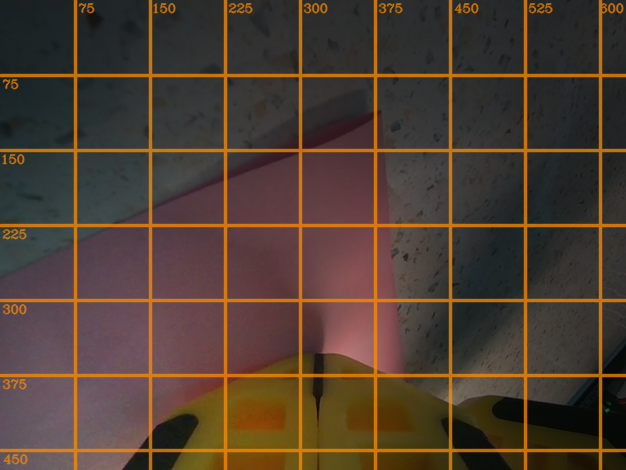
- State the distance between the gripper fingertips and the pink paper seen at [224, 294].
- About 37 mm
